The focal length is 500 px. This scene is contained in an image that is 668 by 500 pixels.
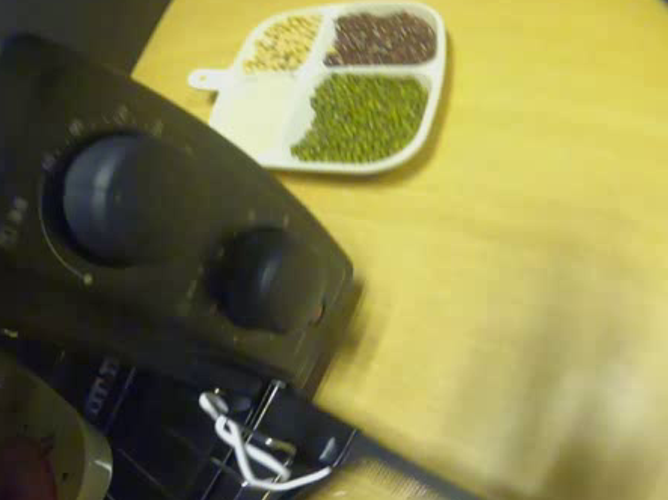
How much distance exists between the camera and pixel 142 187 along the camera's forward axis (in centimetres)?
10.1

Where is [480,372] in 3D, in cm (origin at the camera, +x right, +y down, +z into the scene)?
(6.5, 5.1, 19.3)

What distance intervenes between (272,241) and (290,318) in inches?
1.09

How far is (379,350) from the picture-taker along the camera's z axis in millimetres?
217

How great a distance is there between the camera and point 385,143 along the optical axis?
248 mm

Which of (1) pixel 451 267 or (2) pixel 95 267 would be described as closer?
(2) pixel 95 267

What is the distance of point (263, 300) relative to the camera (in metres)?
0.143

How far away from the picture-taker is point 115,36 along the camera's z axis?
1.358 feet

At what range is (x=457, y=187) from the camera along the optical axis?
0.765 ft

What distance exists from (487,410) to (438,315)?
0.165 feet

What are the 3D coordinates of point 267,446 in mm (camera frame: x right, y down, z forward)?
(-20, 78, 158)

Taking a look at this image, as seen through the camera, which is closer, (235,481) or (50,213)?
(50,213)

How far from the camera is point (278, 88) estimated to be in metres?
0.299

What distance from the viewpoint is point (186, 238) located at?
123 mm

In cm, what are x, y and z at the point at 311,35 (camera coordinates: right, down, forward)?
(0.5, -16.5, 30.7)

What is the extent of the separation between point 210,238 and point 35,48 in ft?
0.244

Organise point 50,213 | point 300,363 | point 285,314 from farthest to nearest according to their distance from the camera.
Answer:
point 300,363, point 285,314, point 50,213

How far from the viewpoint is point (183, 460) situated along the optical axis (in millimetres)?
162

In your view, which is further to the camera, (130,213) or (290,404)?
(290,404)

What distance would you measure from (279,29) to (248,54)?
1.34 inches

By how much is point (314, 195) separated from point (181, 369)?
0.519 feet

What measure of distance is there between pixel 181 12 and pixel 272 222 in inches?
16.34

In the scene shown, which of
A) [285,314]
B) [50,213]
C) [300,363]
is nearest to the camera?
[50,213]
